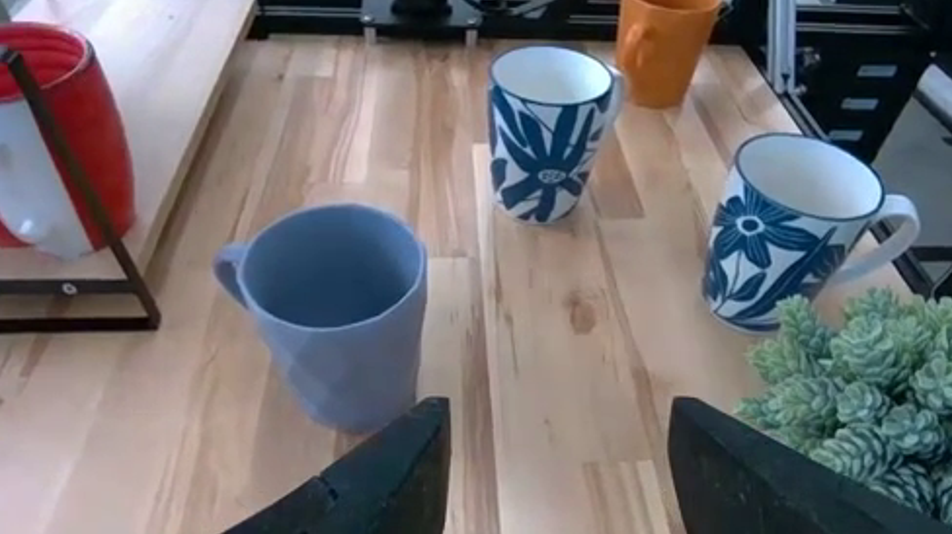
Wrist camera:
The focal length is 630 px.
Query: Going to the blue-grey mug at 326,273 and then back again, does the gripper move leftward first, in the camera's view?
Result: yes
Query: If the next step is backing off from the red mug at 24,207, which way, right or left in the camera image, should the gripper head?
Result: right
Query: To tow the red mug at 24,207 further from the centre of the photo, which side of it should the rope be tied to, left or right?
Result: left
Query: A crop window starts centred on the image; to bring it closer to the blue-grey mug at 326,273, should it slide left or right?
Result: left
